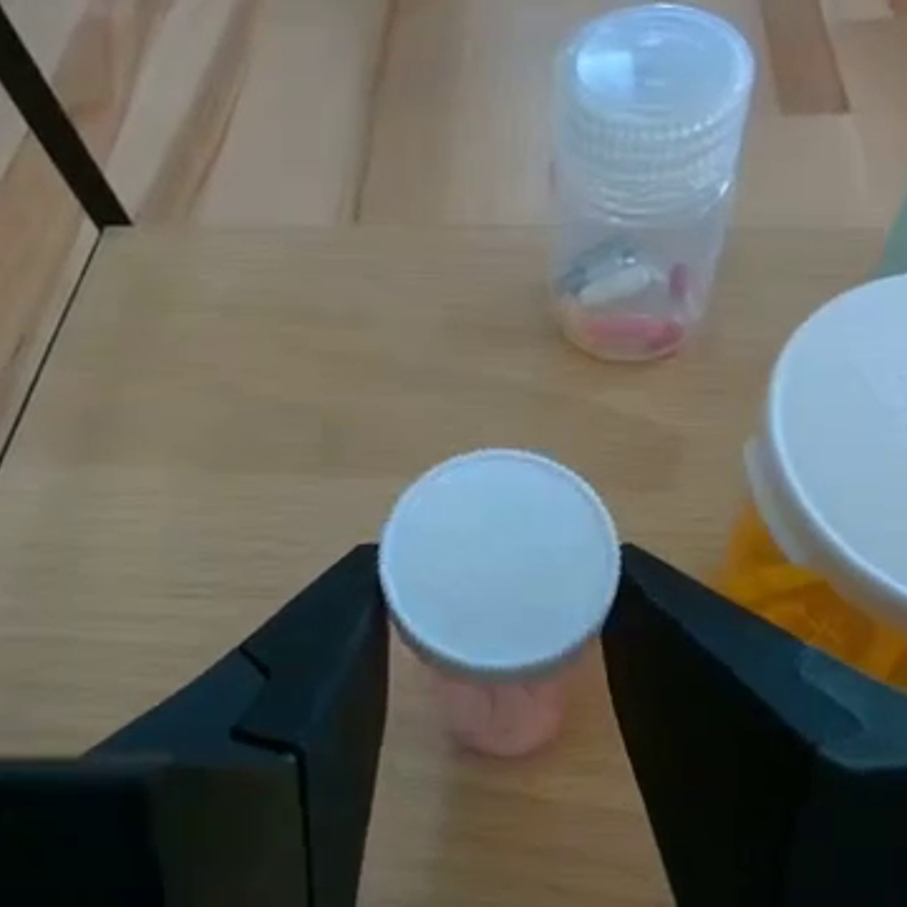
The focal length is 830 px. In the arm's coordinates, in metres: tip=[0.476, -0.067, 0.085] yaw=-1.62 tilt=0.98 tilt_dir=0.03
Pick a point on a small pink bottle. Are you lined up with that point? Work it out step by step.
Small pink bottle: pixel (500, 600)
Where the gripper would land if it went straight down: (516, 596)
Error right in the image ≈ -0.002 m
Error up in the image ≈ -0.010 m
Image right, in the arm's axes = (cos(yaw), sin(yaw)) = (cos(-1.62), sin(-1.62)) = (-0.049, -0.999)
Image up, in the arm's axes = (-sin(yaw), cos(yaw)) = (0.999, -0.049)
Move = error right * image right + error up * image up = -0.002 * (-0.049, -0.999) + (-0.010) * (0.999, -0.049) = (-0.010, 0.002) m
New position = tip + move = (0.476, -0.067) + (-0.010, 0.002) = (0.466, -0.065) m
Length of the move = sqrt((-0.010)^2 + 0.002^2) = 0.010 m
Lined up (within 0.02 m)? 0.010 < 0.02, so yes
